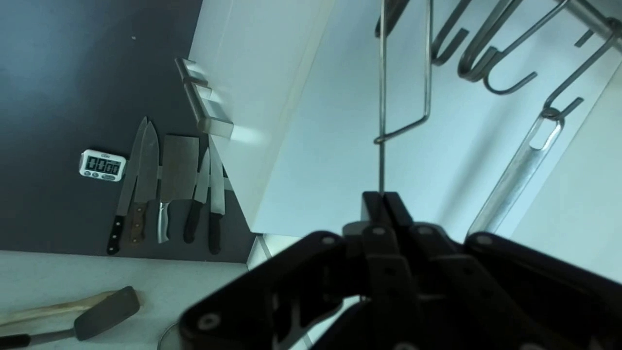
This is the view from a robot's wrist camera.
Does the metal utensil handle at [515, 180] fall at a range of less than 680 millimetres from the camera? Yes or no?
Yes

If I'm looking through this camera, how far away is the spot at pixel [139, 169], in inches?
Approx. 32.6 inches

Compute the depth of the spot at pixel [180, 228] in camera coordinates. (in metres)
Approx. 0.933 metres

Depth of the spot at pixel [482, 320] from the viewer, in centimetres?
Approx. 7.8 centimetres

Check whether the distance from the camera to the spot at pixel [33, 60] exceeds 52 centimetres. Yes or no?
Yes

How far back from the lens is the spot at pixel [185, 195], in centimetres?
Approx. 89.9 centimetres

